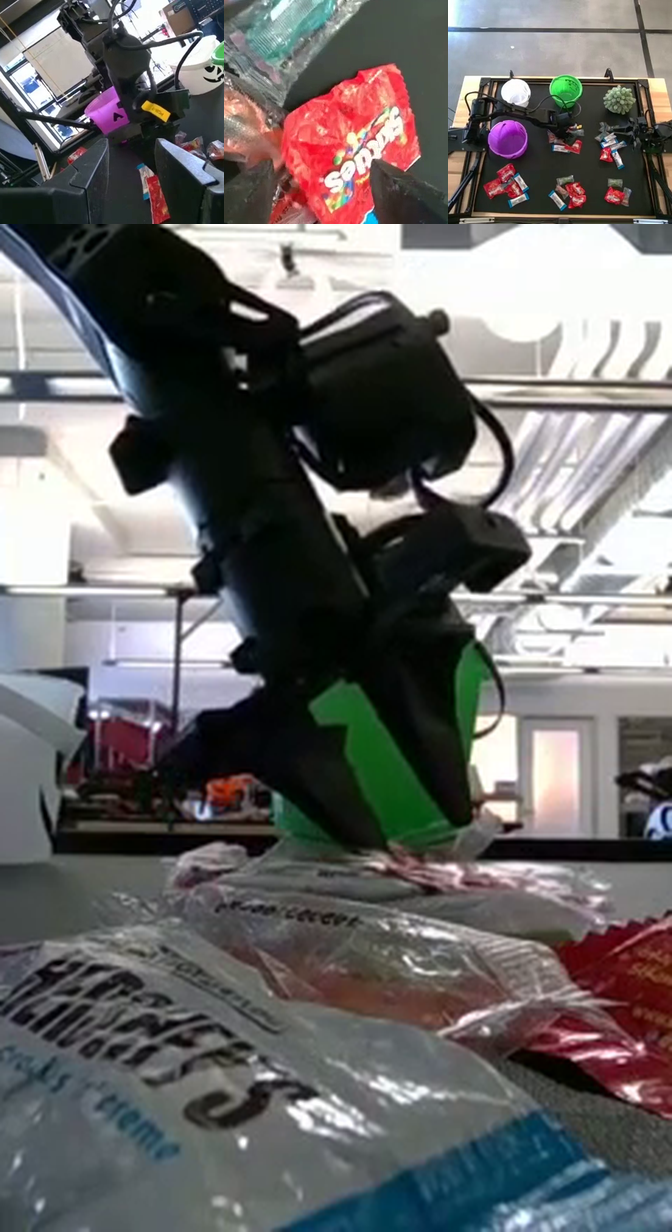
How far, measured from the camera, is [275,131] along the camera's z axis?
0.361 ft

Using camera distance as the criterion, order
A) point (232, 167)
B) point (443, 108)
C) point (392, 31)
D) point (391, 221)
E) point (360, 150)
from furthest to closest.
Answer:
point (443, 108) > point (392, 31) > point (360, 150) > point (232, 167) > point (391, 221)

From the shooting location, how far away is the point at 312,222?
0.126 metres

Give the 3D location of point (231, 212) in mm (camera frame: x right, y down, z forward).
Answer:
(-24, 24, 59)

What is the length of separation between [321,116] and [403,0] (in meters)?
0.081

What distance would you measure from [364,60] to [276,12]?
2.06 inches

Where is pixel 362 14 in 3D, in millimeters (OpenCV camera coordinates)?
(13, -48, 137)

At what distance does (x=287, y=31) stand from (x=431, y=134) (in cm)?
11.3

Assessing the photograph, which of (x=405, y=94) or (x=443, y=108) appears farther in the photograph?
(x=443, y=108)

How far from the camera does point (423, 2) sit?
0.159 m

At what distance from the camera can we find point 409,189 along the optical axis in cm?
7.9

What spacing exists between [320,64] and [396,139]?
0.183ft

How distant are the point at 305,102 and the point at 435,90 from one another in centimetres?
8.9

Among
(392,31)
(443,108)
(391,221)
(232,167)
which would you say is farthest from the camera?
(443,108)

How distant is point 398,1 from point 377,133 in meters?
0.071

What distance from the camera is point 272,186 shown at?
9.7 cm

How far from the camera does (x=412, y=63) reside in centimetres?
15.9

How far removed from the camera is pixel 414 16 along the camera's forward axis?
0.512ft

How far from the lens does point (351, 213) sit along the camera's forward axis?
0.130 meters

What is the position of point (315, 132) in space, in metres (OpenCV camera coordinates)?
(-0.009, 0.009, 0.116)

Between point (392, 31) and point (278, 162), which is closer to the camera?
point (278, 162)

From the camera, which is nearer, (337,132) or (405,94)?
(337,132)

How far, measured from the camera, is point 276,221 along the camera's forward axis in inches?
4.53
